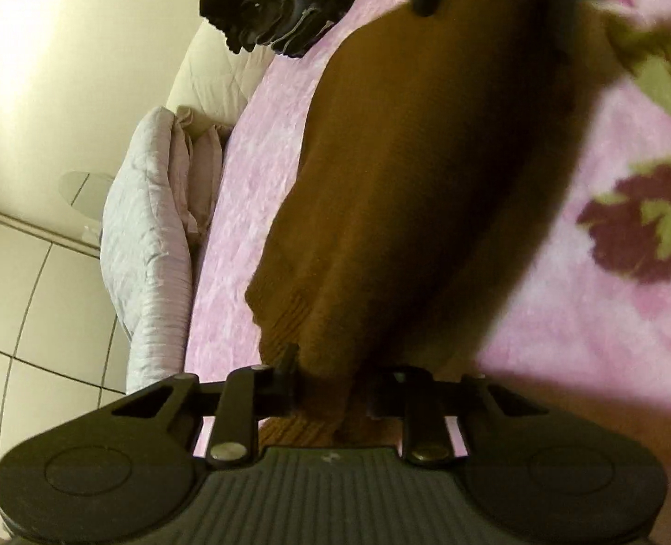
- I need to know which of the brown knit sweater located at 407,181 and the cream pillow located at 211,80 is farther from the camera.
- The more distant is the cream pillow.
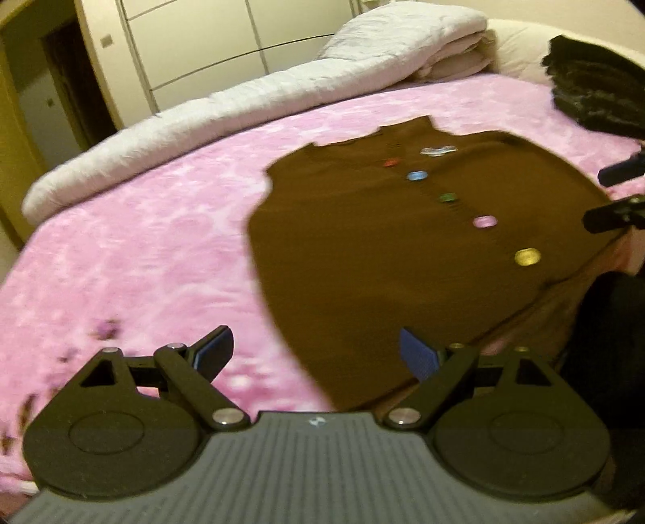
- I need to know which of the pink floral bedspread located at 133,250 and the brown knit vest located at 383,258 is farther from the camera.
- The more distant is the pink floral bedspread.
